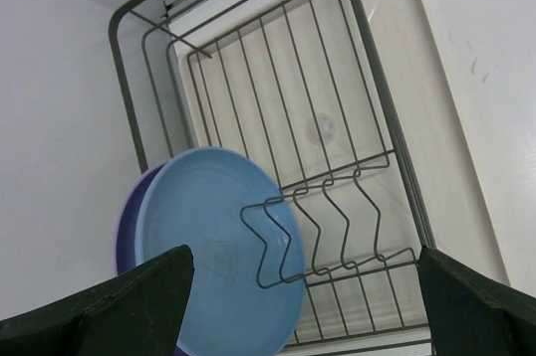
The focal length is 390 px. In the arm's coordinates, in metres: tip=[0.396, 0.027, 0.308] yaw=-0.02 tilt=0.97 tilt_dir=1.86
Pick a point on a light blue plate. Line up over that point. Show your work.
Light blue plate: pixel (213, 267)
Going straight down, the gripper lands at: (414, 234)
Offset right in the picture ≈ -0.161 m
Offset up in the picture ≈ -0.027 m
Picture right, in the arm's axes = (cos(yaw), sin(yaw)) = (cos(-0.02), sin(-0.02)) = (1.000, -0.020)
Picture up, in the arm's axes = (-sin(yaw), cos(yaw)) = (0.020, 1.000)
Move = offset right * picture right + offset up * picture up = -0.161 * (1.000, -0.020) + (-0.027) * (0.020, 1.000) = (-0.162, -0.024) m
Goal = tip + move = (0.396, 0.027) + (-0.162, -0.024) = (0.234, 0.003) m
Distance to move = sqrt((-0.162)^2 + (-0.024)^2) = 0.164 m
Already lined up (within 0.02 m)? 0.164 >= 0.02, so no
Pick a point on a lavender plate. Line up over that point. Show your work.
Lavender plate: pixel (129, 238)
Going straight down, the gripper lands at: (414, 234)
Offset right in the picture ≈ -0.177 m
Offset up in the picture ≈ 0.001 m
Picture right, in the arm's axes = (cos(yaw), sin(yaw)) = (cos(-0.02), sin(-0.02)) = (1.000, -0.020)
Picture up, in the arm's axes = (-sin(yaw), cos(yaw)) = (0.020, 1.000)
Move = offset right * picture right + offset up * picture up = -0.177 * (1.000, -0.020) + 0.001 * (0.020, 1.000) = (-0.177, 0.005) m
Goal = tip + move = (0.396, 0.027) + (-0.177, 0.005) = (0.219, 0.032) m
Distance to move = sqrt((-0.177)^2 + 0.005^2) = 0.177 m
Already lined up (within 0.02 m)? 0.177 >= 0.02, so no
